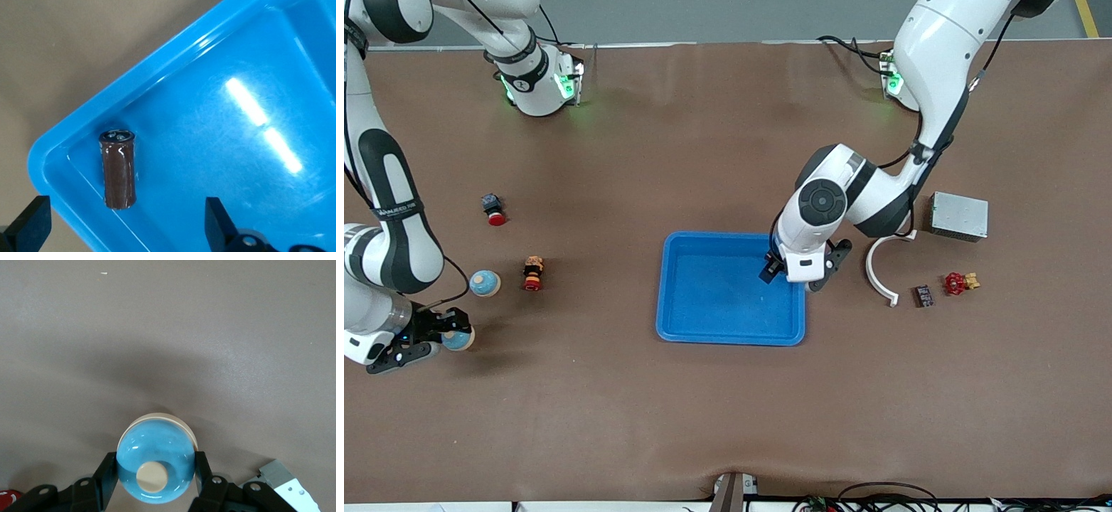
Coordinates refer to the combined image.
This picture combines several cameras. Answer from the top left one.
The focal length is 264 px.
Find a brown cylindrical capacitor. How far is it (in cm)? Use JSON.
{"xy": [118, 170], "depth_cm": 20.8}
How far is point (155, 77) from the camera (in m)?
0.188
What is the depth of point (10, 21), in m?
0.210
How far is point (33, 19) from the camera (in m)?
0.208
